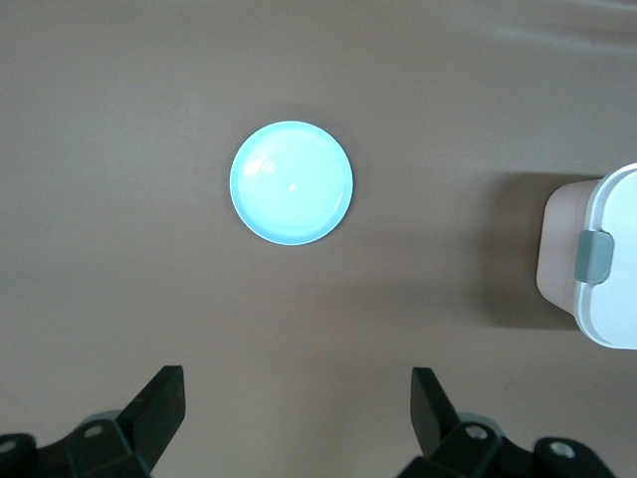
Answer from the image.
Q1. For a 9 cm opening, is the empty light blue plate near column 291, row 182 narrow enough?
A1. No

Q2. How far off is the empty light blue plate near column 291, row 182 from whoever took this picture (cm)? Number only.
A2. 59

Q3. Could you estimate how far the white lidded box near column 597, row 264 is from the camera (cm)? Number only.
A3. 47

